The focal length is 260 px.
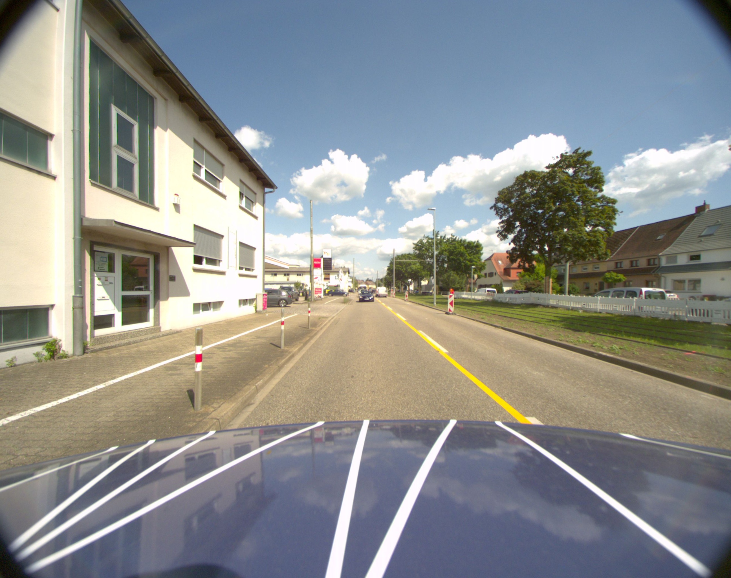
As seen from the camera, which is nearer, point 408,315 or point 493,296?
point 408,315

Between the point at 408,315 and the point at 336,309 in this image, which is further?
the point at 336,309

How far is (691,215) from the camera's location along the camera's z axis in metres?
29.5

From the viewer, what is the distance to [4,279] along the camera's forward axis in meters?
4.23

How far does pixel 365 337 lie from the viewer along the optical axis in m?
8.61

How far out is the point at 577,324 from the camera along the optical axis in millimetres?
12222

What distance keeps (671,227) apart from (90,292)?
50.3 m

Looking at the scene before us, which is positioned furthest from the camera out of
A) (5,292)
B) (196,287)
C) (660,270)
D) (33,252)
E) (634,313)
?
(660,270)

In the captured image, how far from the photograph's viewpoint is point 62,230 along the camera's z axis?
489 cm

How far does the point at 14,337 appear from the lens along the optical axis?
4396 mm

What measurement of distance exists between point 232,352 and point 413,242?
174 feet

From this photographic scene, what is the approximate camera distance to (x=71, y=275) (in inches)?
193

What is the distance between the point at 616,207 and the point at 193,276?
1086 inches

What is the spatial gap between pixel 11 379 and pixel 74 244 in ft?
8.20

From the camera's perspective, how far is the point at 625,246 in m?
34.9

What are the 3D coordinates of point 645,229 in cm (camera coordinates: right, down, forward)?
(3712, -835, 3425)

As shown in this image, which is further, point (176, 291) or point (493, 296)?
point (493, 296)

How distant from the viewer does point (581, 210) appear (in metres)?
19.8

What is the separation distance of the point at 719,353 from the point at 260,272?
1736 centimetres

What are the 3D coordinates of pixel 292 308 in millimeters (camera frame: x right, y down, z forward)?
(-5569, 1269, 19162)

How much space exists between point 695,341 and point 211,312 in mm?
17073

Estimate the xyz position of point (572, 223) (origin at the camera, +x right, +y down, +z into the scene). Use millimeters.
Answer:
(15115, -5012, 18880)

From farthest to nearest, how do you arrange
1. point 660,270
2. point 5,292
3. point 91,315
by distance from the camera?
1. point 660,270
2. point 91,315
3. point 5,292
